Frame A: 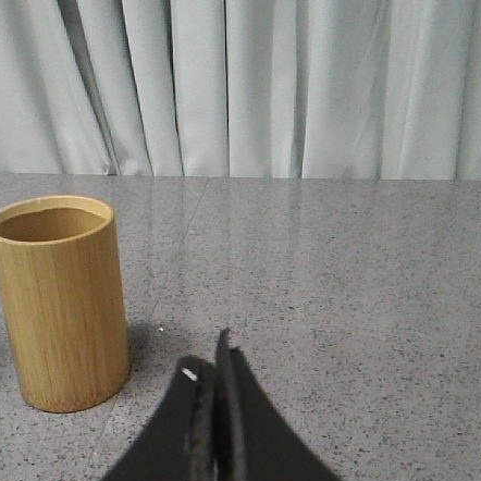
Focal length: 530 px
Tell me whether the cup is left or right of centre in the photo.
left

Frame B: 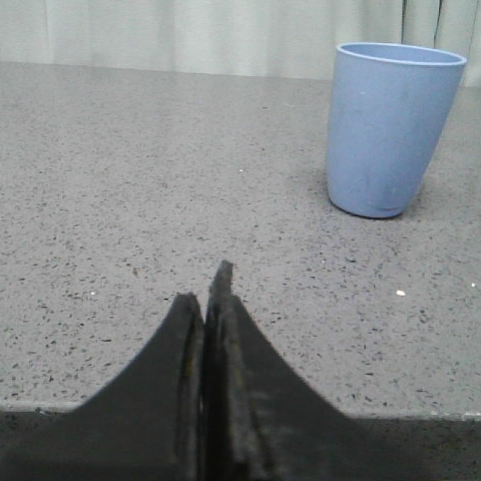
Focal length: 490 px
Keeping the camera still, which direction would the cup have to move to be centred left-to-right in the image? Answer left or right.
left

